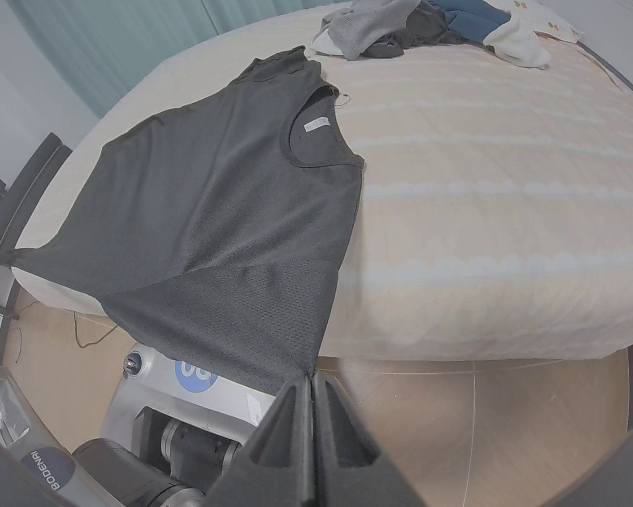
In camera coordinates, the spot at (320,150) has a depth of 24cm.
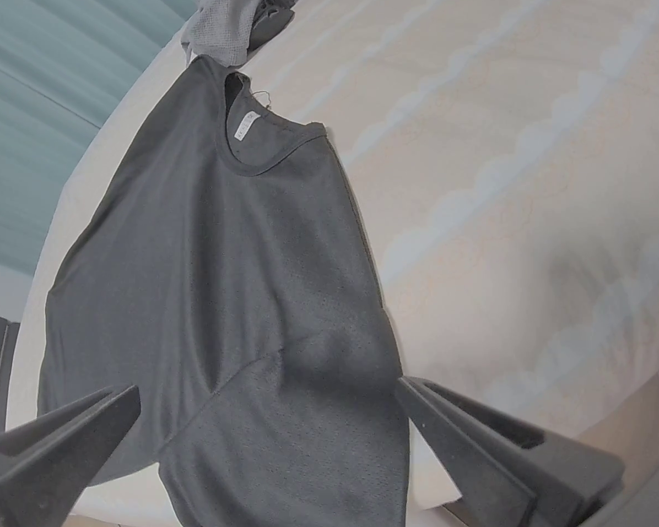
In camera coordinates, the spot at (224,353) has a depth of 16cm.
